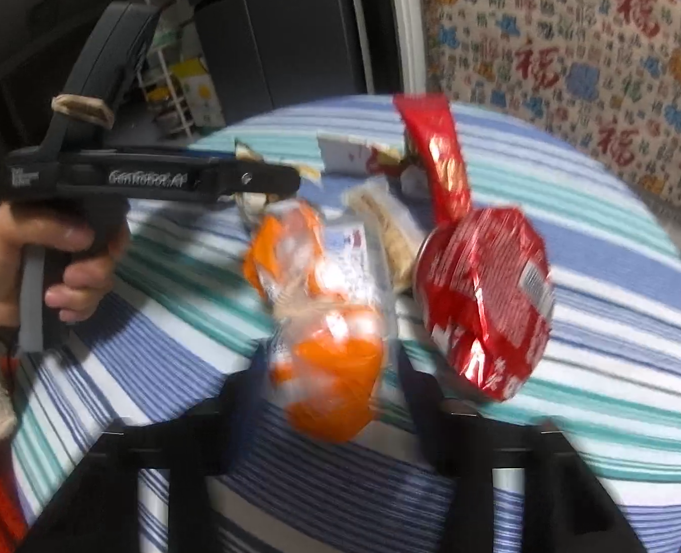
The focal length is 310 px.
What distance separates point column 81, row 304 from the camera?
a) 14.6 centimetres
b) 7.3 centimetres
a
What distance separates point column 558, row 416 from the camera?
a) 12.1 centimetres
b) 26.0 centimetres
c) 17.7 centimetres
a
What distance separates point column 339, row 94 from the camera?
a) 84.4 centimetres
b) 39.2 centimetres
a
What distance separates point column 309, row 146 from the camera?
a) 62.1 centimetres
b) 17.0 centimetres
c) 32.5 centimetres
c
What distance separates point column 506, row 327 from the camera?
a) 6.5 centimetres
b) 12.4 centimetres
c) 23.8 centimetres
b
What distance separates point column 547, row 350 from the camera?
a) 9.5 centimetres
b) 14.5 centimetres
b
